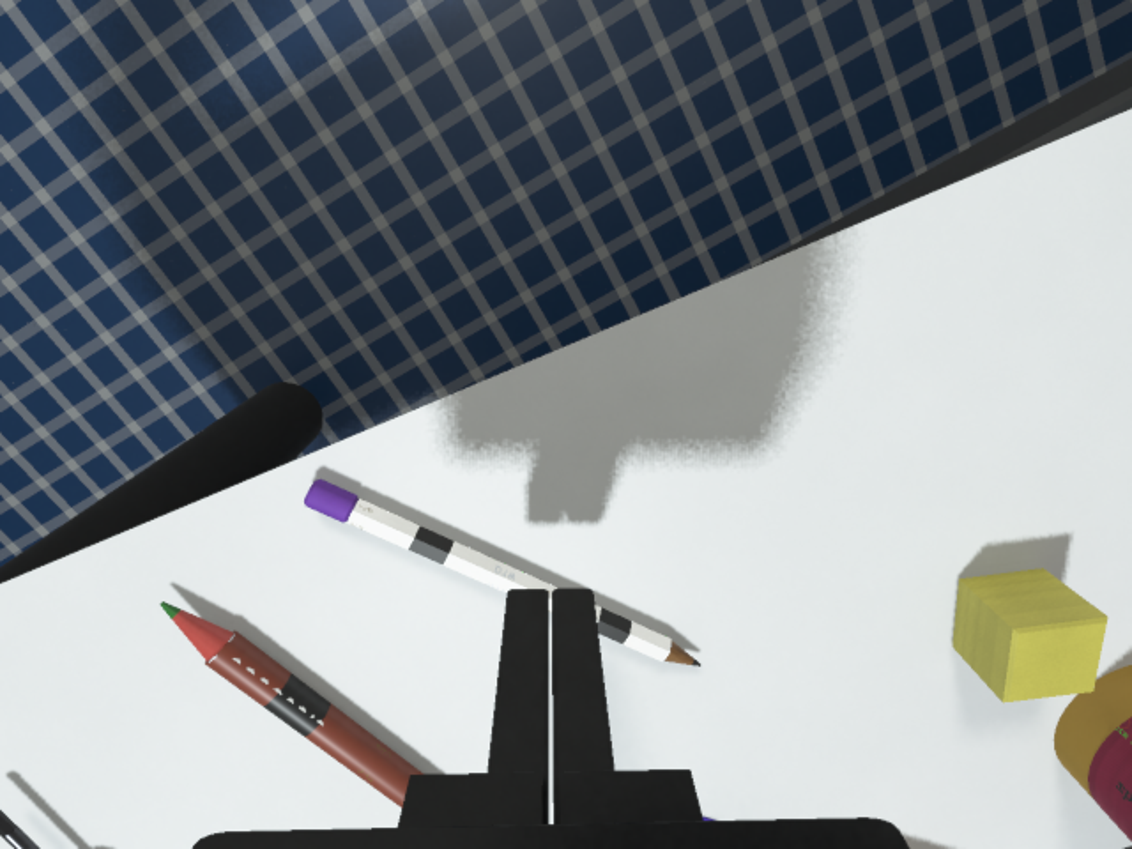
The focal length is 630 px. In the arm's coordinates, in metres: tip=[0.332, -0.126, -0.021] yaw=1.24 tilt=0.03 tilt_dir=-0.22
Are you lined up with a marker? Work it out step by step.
Marker: pixel (296, 704)
Where the gripper would land: (549, 547)
Offset right in the image ~ -0.079 m
Offset up in the image ~ -0.048 m
Image right, in the arm's axes = (cos(yaw), sin(yaw)) = (cos(1.24), sin(1.24)) = (0.325, 0.946)
Image up, in the arm's axes = (-sin(yaw), cos(yaw)) = (-0.946, 0.325)
Move = offset right * image right + offset up * image up = -0.079 * (0.325, 0.946) + (-0.048) * (-0.946, 0.325) = (0.020, -0.090) m
Target = tip + move = (0.332, -0.126) + (0.020, -0.090) = (0.352, -0.216) m
Length of the move = sqrt(0.020**2 + (-0.090)**2) = 0.092 m
Lined up (within 0.02 m)? 0.092 >= 0.02, so no
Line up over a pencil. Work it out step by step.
Pencil: pixel (476, 565)
Where the gripper would land: (549, 547)
Offset right in the image ~ -0.022 m
Offset up in the image ~ -0.001 m
Image right, in the arm's axes = (cos(yaw), sin(yaw)) = (cos(1.24), sin(1.24)) = (0.325, 0.946)
Image up, in the arm's axes = (-sin(yaw), cos(yaw)) = (-0.946, 0.325)
Move = offset right * image right + offset up * image up = -0.022 * (0.325, 0.946) + (-0.001) * (-0.946, 0.325) = (-0.006, -0.021) m
Target = tip + move = (0.332, -0.126) + (-0.006, -0.021) = (0.326, -0.147) m
Length of the move = sqrt((-0.006)**2 + (-0.021)**2) = 0.022 m
Lined up before the move (within 0.02 m)? 0.022 >= 0.02, so no
